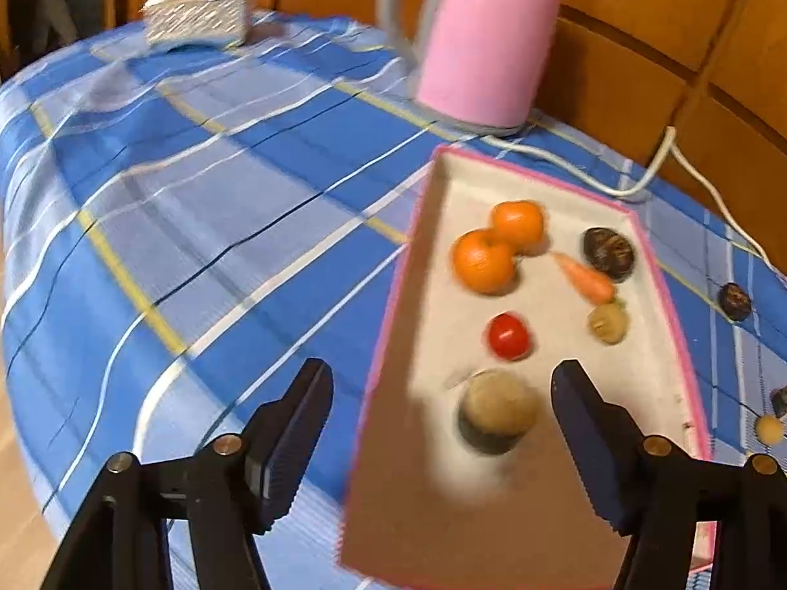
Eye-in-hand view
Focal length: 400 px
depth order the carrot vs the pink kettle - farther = pink kettle
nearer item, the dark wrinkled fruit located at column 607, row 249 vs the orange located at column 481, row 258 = orange
